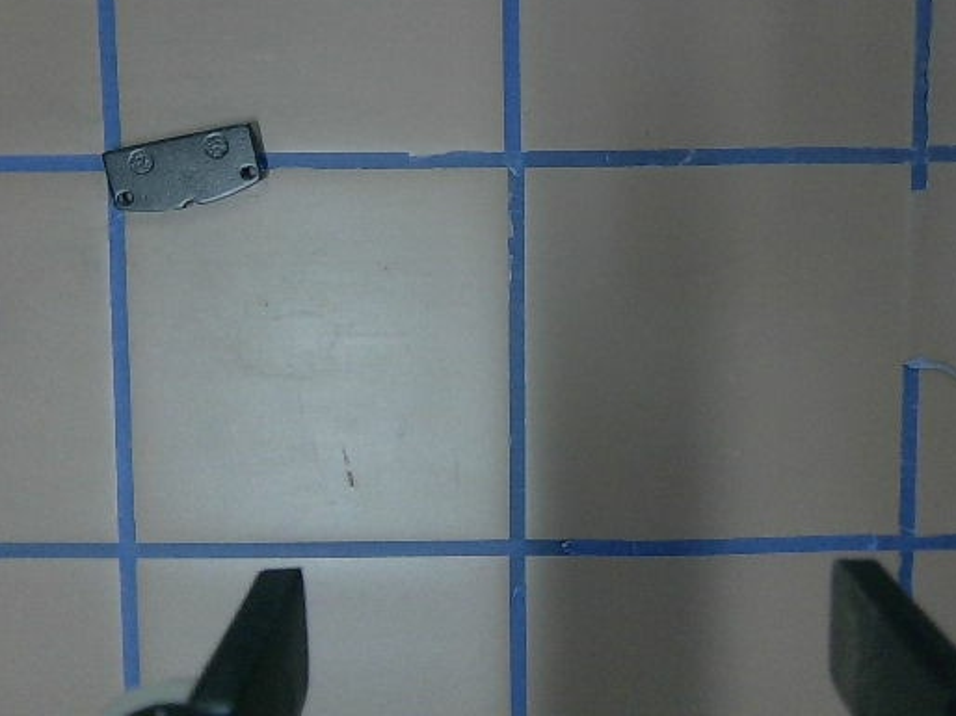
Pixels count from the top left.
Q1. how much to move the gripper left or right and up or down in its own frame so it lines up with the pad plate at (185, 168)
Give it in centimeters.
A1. The gripper should go 19.8 centimeters to the left and 7.9 centimeters up.

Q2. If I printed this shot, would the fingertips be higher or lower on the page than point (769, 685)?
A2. The fingertips are higher in the shot.

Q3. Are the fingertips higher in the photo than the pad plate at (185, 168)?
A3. No.

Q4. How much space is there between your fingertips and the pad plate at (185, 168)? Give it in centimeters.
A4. Looks like 41.5 centimeters.

